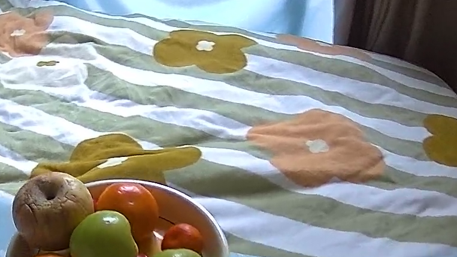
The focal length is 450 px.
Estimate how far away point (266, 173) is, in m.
0.79
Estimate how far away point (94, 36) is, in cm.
121.5
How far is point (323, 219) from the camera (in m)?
0.72
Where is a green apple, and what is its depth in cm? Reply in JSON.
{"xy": [101, 241], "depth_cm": 34.8}
